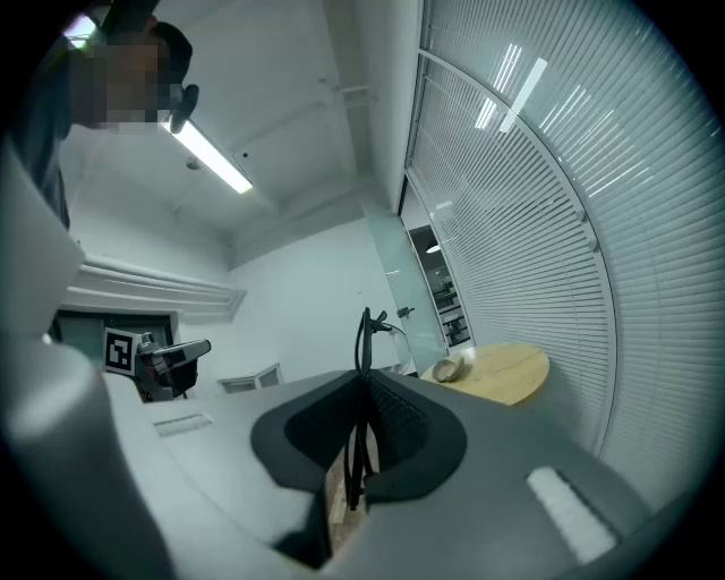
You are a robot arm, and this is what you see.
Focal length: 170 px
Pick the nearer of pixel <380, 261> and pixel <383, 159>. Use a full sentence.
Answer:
Between pixel <380, 261> and pixel <383, 159>, the lens is nearest to pixel <383, 159>.
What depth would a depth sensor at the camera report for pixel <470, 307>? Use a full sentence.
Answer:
The range from the camera to pixel <470, 307> is 1.28 m.
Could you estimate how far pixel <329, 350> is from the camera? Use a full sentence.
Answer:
The distance between the lens and pixel <329, 350> is 2.46 m.
